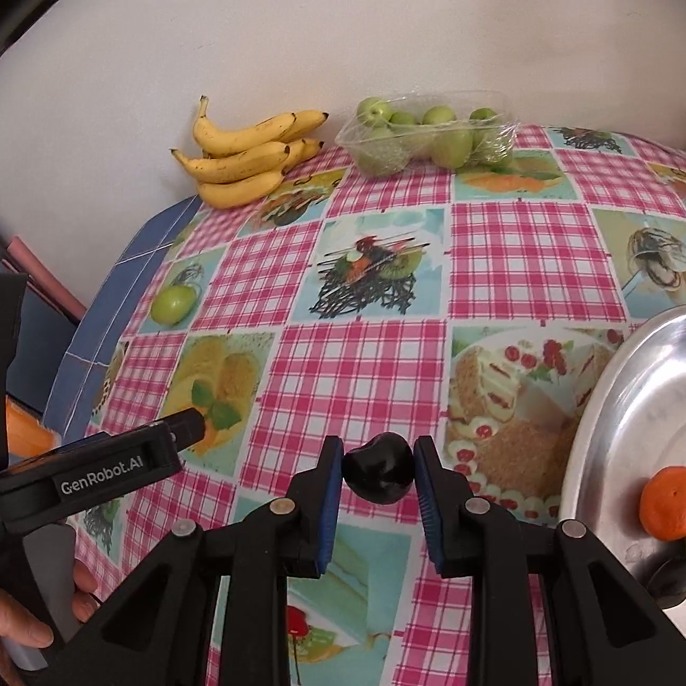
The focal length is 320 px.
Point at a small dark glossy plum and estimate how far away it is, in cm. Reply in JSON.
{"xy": [378, 467], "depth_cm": 10.9}
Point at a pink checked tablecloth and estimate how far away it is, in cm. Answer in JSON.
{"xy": [530, 264], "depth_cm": 19.9}
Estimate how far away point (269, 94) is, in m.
0.319
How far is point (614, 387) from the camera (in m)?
0.119
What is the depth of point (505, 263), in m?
0.206
